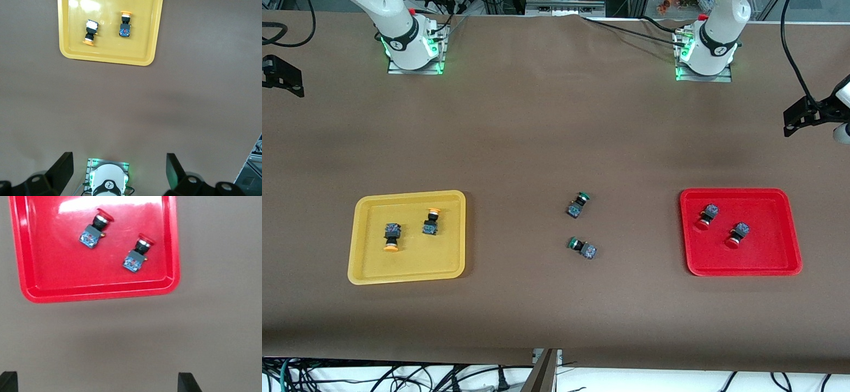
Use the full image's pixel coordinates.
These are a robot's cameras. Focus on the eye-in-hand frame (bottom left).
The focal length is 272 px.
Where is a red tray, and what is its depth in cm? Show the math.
Pixel: (59, 259)
Edges: (14, 239), (178, 226)
Apparent size = √((178 - 14)² + (239 - 226)²) = 165 px
Real size ≈ 33.3 cm
Depth = focal length × real size / apparent size = 272 × 33.3 / 165 = 54.9 cm
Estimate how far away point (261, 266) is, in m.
0.568
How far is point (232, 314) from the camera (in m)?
0.585
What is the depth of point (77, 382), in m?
0.623
